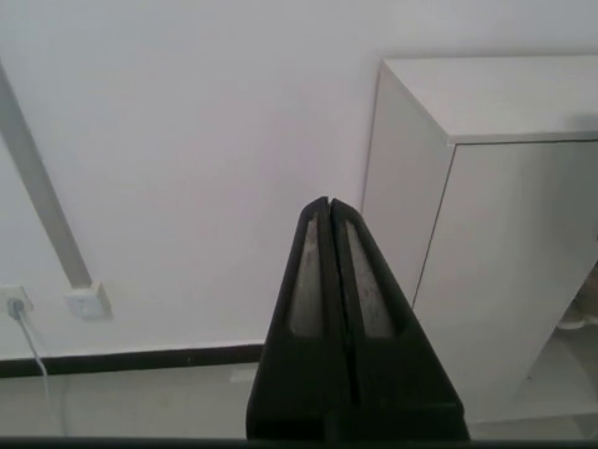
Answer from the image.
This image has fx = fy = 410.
[INFO] depth of the surface at (518, 354): 68.3 cm
[INFO] depth order the surface at (70, 383) vs the surface at (278, 208) - farther: the surface at (70, 383)
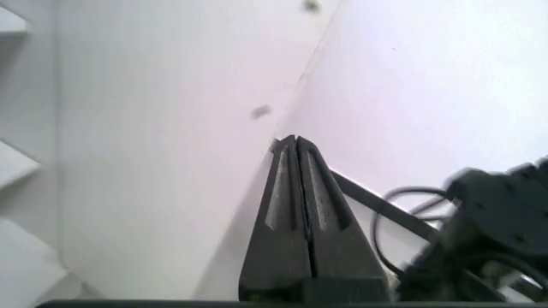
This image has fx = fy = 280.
[INFO] depth of the surface at (453, 32): 47.4 cm
